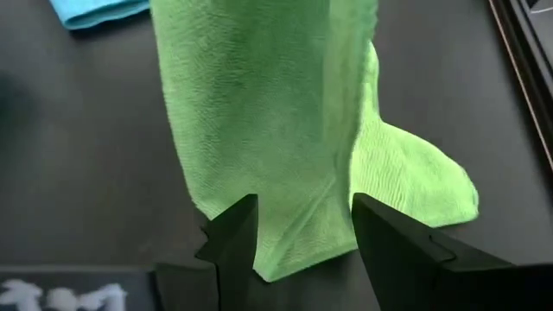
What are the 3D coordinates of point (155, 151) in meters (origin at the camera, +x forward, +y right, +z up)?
(0.205, -0.089, 0.004)

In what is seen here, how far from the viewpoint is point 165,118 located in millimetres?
220

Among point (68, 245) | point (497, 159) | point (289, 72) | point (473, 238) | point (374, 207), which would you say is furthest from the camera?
point (497, 159)

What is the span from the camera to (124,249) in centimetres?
17.0

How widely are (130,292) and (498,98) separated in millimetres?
346

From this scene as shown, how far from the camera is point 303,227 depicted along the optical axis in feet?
0.536

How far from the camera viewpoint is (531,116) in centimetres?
26.5

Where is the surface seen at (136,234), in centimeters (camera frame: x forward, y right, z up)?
(17.5, -8.8, -4.9)

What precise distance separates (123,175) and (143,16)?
17.7 centimetres

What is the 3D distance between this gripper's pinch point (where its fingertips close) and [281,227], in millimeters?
57

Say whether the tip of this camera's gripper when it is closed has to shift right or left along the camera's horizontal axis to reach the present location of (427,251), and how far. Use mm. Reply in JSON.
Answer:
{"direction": "right", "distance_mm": 23}

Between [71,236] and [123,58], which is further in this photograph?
[123,58]

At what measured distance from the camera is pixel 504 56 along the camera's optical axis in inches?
12.19

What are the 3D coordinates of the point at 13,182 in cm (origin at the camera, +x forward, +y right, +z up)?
(18.3, -17.4, -1.7)

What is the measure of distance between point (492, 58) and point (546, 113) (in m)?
0.085

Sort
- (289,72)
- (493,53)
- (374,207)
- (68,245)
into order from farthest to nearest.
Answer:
(493,53)
(68,245)
(289,72)
(374,207)

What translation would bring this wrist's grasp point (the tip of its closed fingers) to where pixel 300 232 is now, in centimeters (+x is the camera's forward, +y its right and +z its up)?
(5.5, 0.3, -2.6)

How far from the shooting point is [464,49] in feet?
1.009

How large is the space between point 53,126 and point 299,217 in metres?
0.195

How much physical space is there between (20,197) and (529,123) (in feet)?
1.368

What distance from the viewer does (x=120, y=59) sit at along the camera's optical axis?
0.246 metres

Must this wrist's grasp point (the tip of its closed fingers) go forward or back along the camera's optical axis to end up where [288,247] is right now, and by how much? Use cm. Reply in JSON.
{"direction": "forward", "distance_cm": 5.6}

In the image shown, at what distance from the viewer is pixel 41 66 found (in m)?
0.233

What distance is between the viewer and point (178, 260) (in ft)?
0.189

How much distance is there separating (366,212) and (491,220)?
179 mm

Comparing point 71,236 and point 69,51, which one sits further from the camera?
point 69,51

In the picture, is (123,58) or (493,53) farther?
(493,53)
